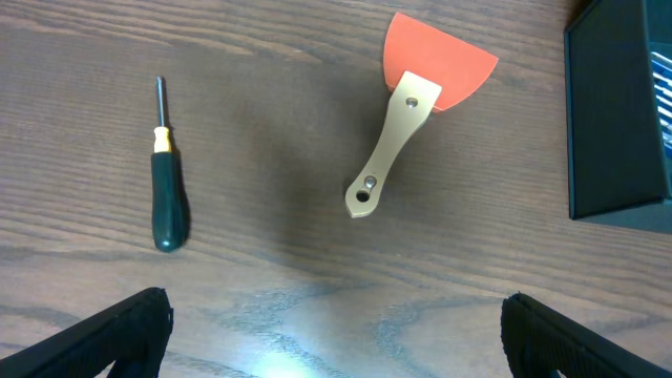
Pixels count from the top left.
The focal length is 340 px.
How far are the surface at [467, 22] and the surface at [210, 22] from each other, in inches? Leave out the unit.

9.4

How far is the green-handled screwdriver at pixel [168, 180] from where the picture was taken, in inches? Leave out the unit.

10.2

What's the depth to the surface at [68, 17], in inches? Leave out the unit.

12.2

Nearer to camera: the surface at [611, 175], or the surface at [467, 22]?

surface at [611, 175]

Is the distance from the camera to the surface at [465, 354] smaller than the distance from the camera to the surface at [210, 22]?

Yep.

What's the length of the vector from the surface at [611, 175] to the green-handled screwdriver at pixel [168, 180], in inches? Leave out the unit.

12.5

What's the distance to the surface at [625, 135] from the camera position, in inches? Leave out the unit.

8.9

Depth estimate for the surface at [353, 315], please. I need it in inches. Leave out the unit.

9.9

